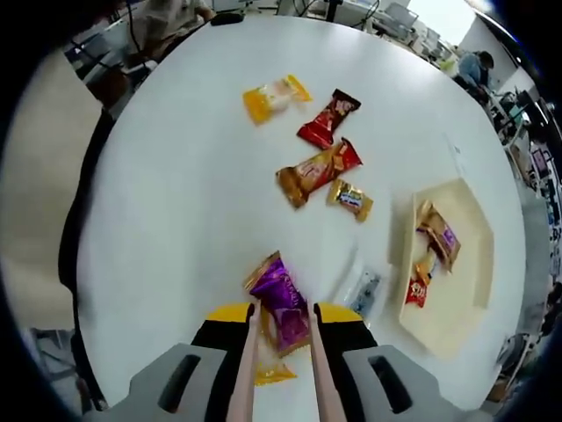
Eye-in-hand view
Which is nearest the camera out of the spot at x=401, y=176 and the brown-and-purple packet at x=439, y=236?
The brown-and-purple packet at x=439, y=236.
Camera distance of the spot at x=298, y=138? No need to be exact.
18 cm.
Work out how far the spot at x=243, y=141 is from the camera's viewpoint. No need to be exact.
17 cm.
I'd like the distance from the camera to the spot at x=396, y=201. No need to be exact.
17 cm.
Given 10 cm, is the spot at x=212, y=235 nearer the camera than that? Write 1 for yes and 0 for no.
0
